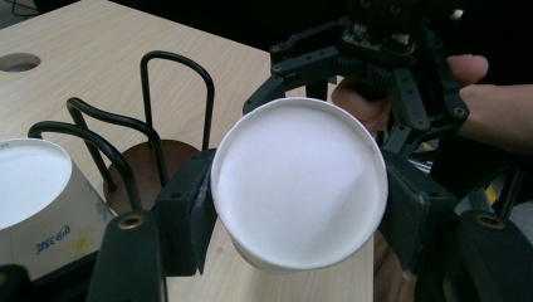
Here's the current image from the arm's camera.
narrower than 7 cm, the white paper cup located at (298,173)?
yes
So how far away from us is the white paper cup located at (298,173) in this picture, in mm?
83
